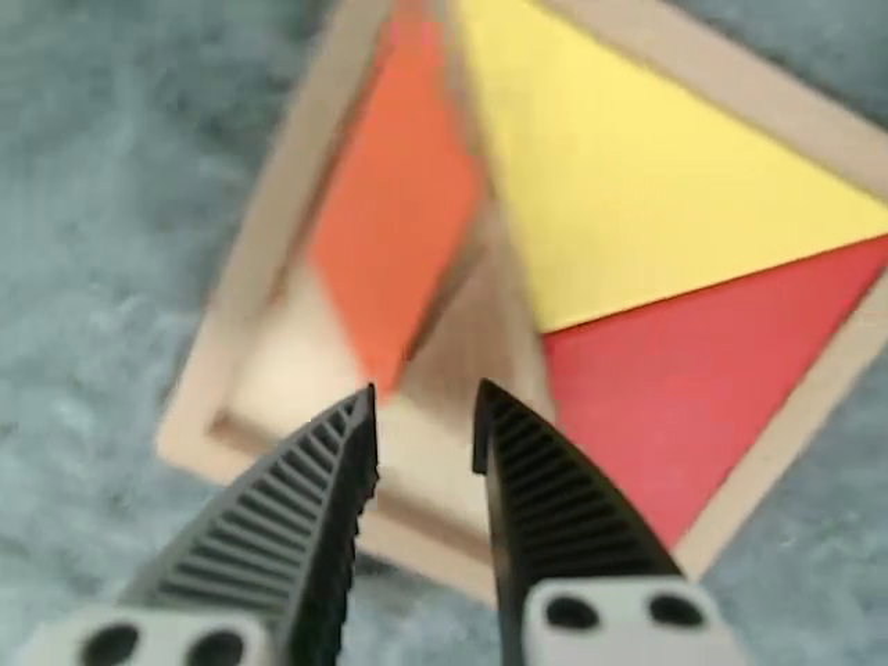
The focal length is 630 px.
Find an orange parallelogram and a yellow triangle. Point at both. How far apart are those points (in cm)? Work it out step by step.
Orange parallelogram: at (396, 208), depth ≈ 11.7 cm
Yellow triangle: at (638, 182), depth ≈ 11.2 cm
Gap in the image plane ≈ 4.3 cm
Depth gap = 11.7 − 11.2 = 0.5 cm
Distance = √(gap in the image plane² + depth gap²) = √(4.3² + 0.5²) = 4.3 cm
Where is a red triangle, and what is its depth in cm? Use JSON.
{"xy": [680, 403], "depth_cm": 12.4}
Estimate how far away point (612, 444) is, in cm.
12.9
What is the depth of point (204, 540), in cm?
8.6
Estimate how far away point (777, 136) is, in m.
0.10
